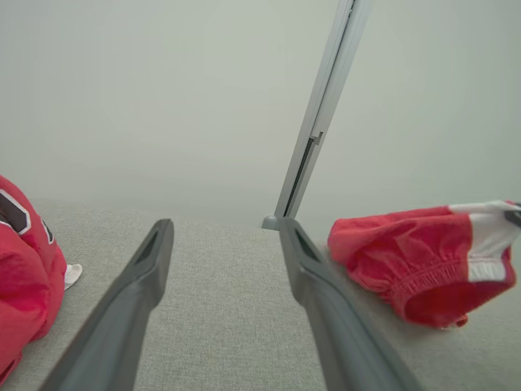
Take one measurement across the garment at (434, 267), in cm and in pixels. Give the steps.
Physical span ≈ 15.8 cm
Edge pixels: (349, 276), (511, 260)
Apparent span = sqrt((511 - 349)^2 + (276 - 260)^2) = 163 px
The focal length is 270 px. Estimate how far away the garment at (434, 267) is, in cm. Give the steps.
Depth = focal length * physical span / apparent span = 270 * 15.8 / 163 = 26.2 cm
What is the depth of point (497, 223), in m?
0.190
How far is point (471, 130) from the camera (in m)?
0.679
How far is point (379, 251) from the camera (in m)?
0.280
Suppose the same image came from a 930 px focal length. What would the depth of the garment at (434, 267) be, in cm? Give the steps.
Depth = focal length * physical span / apparent span = 930 * 15.8 / 163 = 90.1 cm
